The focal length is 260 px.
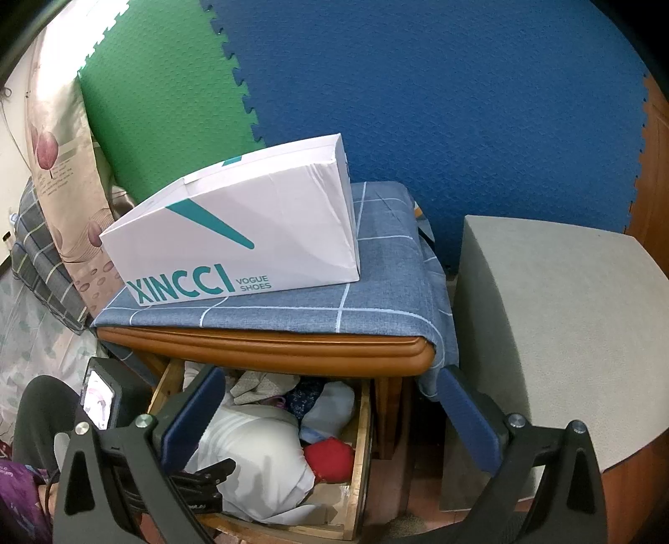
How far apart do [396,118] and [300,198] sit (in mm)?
372

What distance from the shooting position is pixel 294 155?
36.6 centimetres

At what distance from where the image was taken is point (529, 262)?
0.262 metres

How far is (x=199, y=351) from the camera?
226 mm

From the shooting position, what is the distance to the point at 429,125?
1.311 feet

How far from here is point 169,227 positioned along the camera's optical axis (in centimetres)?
20.7

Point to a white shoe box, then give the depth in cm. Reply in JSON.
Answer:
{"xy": [251, 234], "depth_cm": 21.2}

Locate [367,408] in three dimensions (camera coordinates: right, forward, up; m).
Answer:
(0.047, 0.296, -0.151)

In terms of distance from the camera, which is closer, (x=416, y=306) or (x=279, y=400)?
(x=416, y=306)

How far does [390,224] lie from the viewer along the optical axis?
12.69 inches

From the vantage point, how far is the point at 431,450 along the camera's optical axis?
1.606ft

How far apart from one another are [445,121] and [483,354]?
423 mm

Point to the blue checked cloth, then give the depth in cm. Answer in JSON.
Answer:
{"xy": [385, 284], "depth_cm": 22.9}

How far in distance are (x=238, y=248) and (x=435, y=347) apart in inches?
7.46

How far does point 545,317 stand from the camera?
194 millimetres

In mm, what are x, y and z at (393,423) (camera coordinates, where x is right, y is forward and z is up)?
(95, 338, -202)

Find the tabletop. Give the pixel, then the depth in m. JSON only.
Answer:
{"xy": [267, 347], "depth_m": 0.206}

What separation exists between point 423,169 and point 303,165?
0.390 m

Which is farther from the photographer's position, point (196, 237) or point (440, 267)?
point (440, 267)

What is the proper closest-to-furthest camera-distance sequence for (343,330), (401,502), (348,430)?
(343,330) < (348,430) < (401,502)
